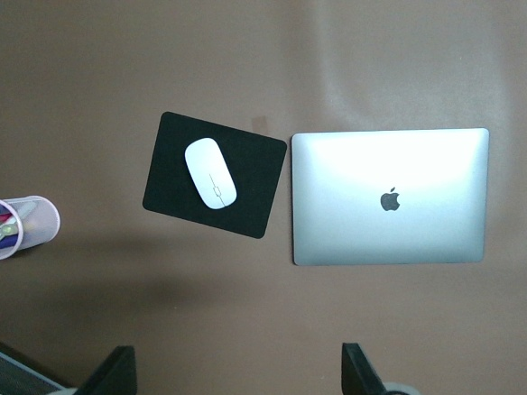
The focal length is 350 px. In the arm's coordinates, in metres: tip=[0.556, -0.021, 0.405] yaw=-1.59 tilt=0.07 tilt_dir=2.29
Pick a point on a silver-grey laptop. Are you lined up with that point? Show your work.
Silver-grey laptop: pixel (381, 197)
Spot straight below the gripper: (270, 223)
Error right in the image ≈ 0.175 m
Error up in the image ≈ 0.040 m
Image right, in the arm's axes = (cos(yaw), sin(yaw)) = (cos(-1.59), sin(-1.59)) = (-0.019, -1.000)
Image up, in the arm's axes = (-sin(yaw), cos(yaw)) = (1.000, -0.019)
Move = error right · image right + error up · image up = 0.175 · (-0.019, -1.000) + 0.040 · (1.000, -0.019) = (0.037, -0.176) m
New position = tip + move = (0.556, -0.021) + (0.037, -0.176) = (0.593, -0.197) m
Length of the move = √(0.037² + (-0.176)²) = 0.180 m
Lined up (within 0.02 m)? 0.180 ≥ 0.02, so no
